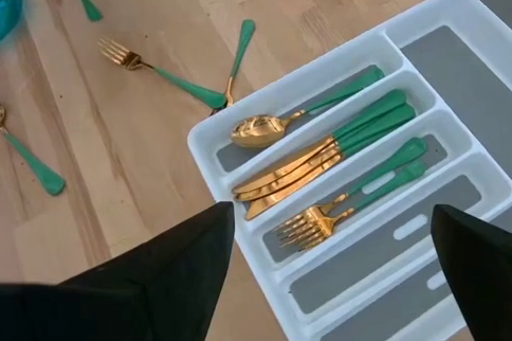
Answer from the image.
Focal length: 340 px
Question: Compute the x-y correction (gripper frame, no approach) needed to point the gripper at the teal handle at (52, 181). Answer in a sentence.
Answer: Aligning the claw with the teal handle at (52, 181) in the tool frame takes 31.2 centimeters to the left and 11.8 centimeters down.

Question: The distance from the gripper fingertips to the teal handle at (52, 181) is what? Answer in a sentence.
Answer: Right now, the teal handle at (52, 181) is 43.3 centimeters from the gripper tips.

